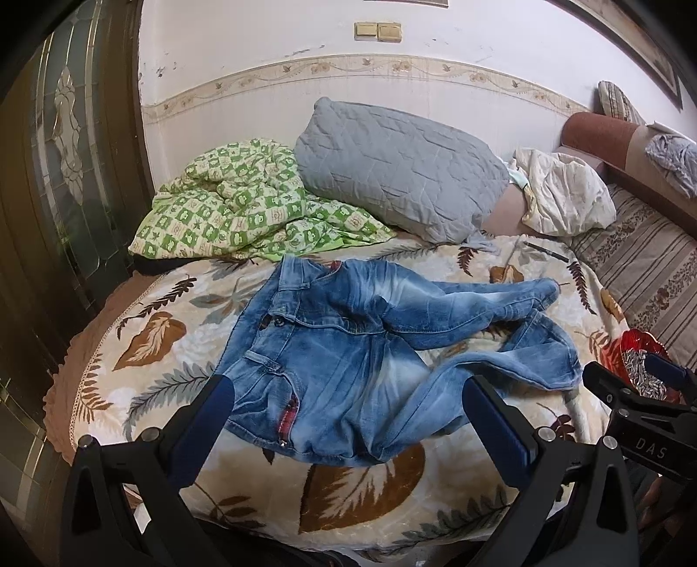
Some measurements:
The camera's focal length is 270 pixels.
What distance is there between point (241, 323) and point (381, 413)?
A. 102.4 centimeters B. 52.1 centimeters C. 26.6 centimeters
C
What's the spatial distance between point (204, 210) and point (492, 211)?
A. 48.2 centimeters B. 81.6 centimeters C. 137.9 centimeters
B
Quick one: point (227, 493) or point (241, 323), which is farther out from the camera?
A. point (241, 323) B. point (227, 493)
A
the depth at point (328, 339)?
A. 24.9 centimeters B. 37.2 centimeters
B
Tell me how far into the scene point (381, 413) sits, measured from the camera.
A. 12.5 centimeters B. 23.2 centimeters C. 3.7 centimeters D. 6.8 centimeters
B
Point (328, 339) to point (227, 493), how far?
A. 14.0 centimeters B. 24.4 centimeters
B
